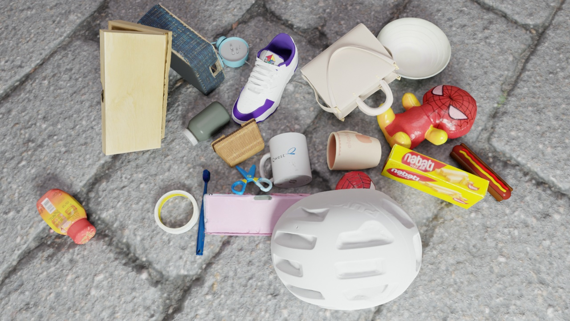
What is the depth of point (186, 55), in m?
0.926
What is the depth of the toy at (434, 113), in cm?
91.0
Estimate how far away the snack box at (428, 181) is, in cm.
86.3
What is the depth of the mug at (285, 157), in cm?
89.7
